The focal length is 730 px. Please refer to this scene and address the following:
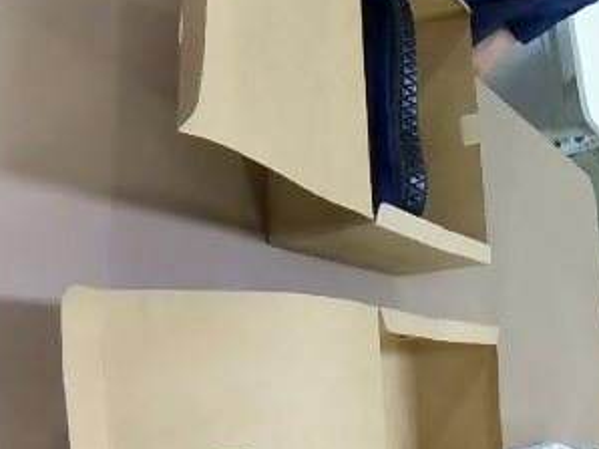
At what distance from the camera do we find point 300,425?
0.359m

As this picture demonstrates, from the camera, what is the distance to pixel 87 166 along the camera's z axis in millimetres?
388

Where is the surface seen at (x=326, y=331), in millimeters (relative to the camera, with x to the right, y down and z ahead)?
(14, 57, 389)

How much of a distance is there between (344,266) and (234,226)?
12.1 cm

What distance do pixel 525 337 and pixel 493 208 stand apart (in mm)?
159

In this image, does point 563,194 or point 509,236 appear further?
point 563,194

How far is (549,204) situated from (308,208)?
601 mm

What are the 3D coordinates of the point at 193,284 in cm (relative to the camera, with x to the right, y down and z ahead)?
(-6.4, 3.5, 43.5)

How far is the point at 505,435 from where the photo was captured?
0.737 meters

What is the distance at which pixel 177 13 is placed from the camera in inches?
18.07

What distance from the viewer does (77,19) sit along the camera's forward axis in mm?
394

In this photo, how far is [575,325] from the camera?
980 millimetres

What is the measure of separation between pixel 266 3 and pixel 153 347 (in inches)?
6.94

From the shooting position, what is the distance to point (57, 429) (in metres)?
0.343

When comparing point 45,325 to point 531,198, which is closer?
point 45,325

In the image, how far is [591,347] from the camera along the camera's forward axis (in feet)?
3.347

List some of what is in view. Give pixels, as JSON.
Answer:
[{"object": "navy pouch", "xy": [394, 83]}]

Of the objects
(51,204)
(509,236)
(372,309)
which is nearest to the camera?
(51,204)
